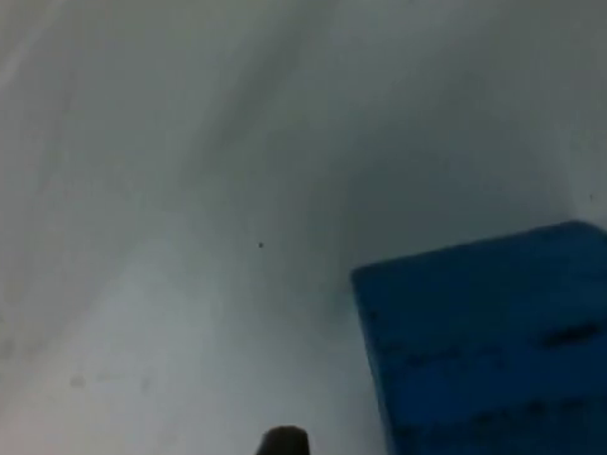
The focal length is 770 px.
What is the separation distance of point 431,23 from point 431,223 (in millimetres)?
41

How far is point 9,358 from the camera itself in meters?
0.168

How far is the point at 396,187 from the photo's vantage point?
165 mm

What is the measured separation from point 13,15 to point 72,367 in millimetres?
74

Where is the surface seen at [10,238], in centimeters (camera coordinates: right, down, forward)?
(-6.1, 0.2, 16.5)

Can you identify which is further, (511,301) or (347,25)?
(347,25)

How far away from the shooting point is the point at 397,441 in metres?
0.117

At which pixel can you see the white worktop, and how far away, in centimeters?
(176, 202), 16.4 centimeters

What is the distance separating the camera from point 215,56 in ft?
0.528

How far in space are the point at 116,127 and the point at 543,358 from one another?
97mm

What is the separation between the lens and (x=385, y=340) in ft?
0.400

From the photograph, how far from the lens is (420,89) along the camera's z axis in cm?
16.2

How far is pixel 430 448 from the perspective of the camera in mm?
116

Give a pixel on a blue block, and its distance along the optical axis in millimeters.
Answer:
(541, 391), 115 millimeters

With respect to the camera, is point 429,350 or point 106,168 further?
point 106,168

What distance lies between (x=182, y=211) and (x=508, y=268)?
68mm

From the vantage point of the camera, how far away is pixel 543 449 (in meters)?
0.116

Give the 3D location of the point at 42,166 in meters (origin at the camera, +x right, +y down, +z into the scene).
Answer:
(-0.054, -0.013, 0.163)
